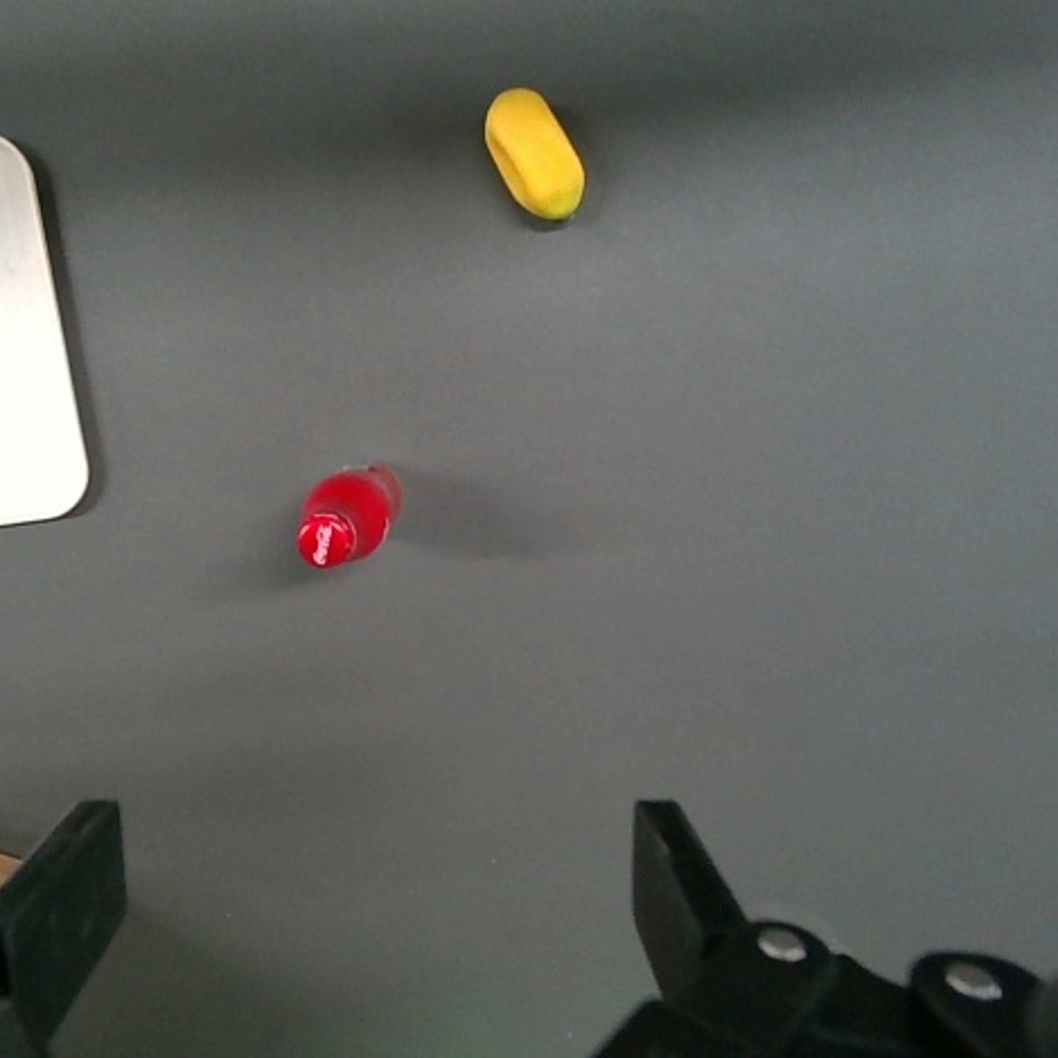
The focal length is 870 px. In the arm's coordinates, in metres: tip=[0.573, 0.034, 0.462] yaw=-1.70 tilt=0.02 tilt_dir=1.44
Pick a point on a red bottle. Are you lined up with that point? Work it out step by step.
Red bottle: pixel (346, 519)
Where the gripper would land: (426, 508)
Gap right in the picture ≈ -0.040 m
Gap up in the picture ≈ 0.012 m
Picture right, in the arm's axes = (cos(yaw), sin(yaw)) = (cos(-1.70), sin(-1.70)) = (-0.129, -0.992)
Picture up, in the arm's axes = (-sin(yaw), cos(yaw)) = (0.992, -0.129)
Move = gap right × picture right + gap up × picture up = -0.040 × (-0.129, -0.992) + 0.012 × (0.992, -0.129) = (0.017, 0.038) m
Goal = tip + move = (0.573, 0.034) + (0.017, 0.038) = (0.590, 0.072) m
Length of the move = √(0.017² + 0.038²) = 0.042 m
Lined up (within 0.02 m)? 0.042 ≥ 0.02, so no
